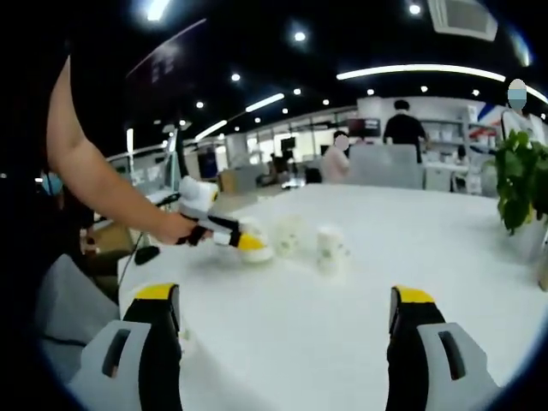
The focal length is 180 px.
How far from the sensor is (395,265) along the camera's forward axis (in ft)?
0.976

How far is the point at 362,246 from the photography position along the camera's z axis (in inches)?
15.58

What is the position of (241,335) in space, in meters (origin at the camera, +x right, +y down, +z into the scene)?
(-0.058, 0.178, 0.204)

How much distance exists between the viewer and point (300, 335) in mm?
198

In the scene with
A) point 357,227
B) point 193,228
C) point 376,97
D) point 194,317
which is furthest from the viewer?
point 376,97

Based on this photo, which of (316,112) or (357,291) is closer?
(357,291)

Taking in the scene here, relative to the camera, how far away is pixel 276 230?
1.243 feet

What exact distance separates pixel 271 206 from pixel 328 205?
25.9 cm

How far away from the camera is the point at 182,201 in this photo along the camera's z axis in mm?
308

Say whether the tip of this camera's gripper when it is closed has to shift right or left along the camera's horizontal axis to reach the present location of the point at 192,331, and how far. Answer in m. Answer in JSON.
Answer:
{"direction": "left", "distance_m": 0.150}

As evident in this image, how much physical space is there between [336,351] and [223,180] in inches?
233.17

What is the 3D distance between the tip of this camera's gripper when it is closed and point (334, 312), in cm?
15.4

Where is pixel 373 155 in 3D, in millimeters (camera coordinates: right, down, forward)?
(558, -325, 989)

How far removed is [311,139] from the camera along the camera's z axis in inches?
220.76

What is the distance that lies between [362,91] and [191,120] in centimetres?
501.9

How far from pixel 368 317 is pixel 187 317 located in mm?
285

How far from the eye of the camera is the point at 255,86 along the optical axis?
3456mm

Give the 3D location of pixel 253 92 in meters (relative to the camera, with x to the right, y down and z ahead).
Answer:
(-0.724, -2.795, 3.688)

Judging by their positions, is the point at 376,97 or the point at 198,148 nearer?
the point at 376,97

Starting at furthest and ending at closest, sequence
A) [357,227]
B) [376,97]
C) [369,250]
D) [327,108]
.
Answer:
[327,108]
[376,97]
[357,227]
[369,250]

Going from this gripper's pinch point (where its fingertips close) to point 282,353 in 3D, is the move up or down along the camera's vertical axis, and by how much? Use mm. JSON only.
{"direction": "down", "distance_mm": 124}

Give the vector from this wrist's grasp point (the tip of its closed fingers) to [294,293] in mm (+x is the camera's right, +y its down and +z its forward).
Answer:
(9, 89, 156)

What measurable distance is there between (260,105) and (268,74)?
1.436m

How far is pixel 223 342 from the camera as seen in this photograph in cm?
19.0

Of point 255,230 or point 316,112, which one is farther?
point 316,112

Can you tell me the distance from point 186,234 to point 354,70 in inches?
147.55

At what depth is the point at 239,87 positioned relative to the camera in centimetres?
335.6
